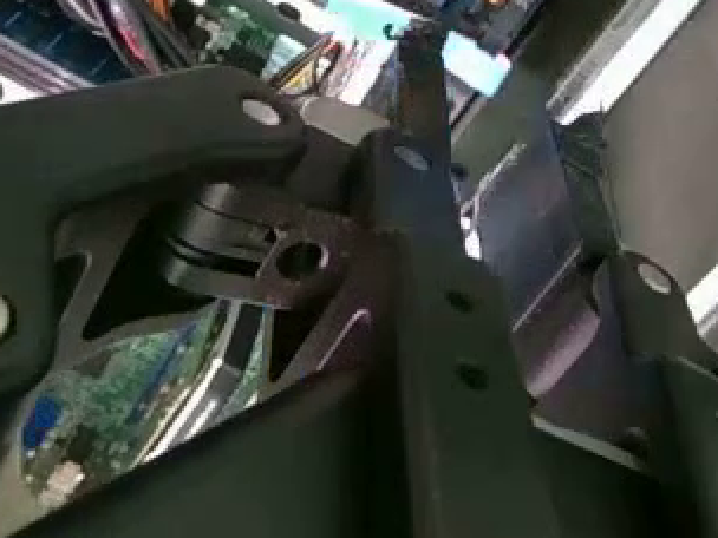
### Figure out the depth difference between the spot at pixel (216, 364) and the closer spot at pixel (449, 213)
That's about 218 mm.

### How far is the spot at pixel (216, 352) to the pale blue plug located at (369, 15)?
That's roughly 196 mm.

### Could you check if the spot at pixel (216, 352) is closer to the camera than 200 mm? Answer yes or no.
no

